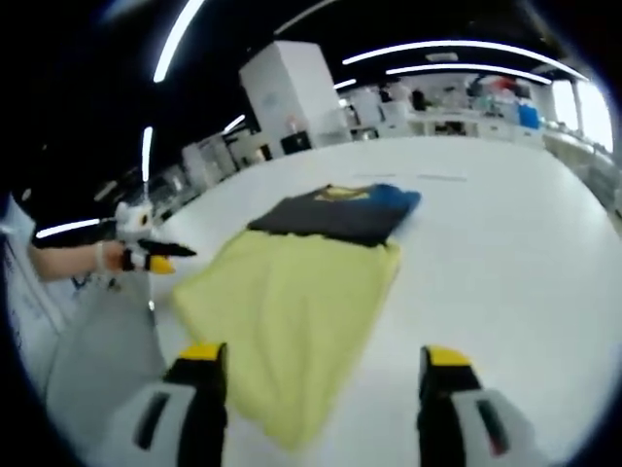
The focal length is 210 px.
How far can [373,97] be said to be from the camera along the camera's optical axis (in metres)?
1.866

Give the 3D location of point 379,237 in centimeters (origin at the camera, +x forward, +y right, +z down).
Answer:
(25.0, 7.5, -1.7)

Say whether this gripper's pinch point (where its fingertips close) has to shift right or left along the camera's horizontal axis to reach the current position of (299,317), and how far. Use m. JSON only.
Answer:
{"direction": "left", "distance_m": 0.032}

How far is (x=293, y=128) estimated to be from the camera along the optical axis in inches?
99.36

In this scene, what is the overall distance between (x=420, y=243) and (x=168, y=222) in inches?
60.78

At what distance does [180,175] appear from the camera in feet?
15.516

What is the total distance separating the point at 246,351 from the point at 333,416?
110 mm

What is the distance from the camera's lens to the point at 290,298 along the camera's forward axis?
225 mm

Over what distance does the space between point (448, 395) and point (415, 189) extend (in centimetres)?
37.8

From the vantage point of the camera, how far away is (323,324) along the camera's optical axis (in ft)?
0.599

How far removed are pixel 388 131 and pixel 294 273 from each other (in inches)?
94.87

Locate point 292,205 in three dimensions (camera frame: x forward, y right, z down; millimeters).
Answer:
(462, -66, -105)

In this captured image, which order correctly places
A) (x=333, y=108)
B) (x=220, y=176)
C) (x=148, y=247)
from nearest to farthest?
1. (x=148, y=247)
2. (x=333, y=108)
3. (x=220, y=176)

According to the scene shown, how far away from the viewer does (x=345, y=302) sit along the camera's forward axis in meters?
0.197

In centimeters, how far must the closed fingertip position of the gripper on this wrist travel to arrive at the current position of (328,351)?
4.2

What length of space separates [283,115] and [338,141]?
98.0cm

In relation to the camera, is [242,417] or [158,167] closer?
[242,417]

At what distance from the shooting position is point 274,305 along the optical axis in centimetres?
22.4

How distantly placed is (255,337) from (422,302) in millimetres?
172

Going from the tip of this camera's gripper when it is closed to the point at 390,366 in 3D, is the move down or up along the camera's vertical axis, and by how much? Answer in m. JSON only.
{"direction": "down", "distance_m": 0.034}

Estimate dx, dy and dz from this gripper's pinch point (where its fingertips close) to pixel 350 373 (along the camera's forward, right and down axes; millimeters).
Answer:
(12, 12, 41)

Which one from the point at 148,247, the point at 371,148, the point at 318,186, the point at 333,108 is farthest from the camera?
the point at 333,108

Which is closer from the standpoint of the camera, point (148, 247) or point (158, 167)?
point (148, 247)

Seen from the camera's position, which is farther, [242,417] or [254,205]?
[254,205]

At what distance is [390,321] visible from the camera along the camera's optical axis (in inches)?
6.58

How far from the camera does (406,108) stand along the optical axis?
1811mm

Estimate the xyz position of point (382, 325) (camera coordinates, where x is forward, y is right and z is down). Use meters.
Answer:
(0.167, 0.055, 0.066)
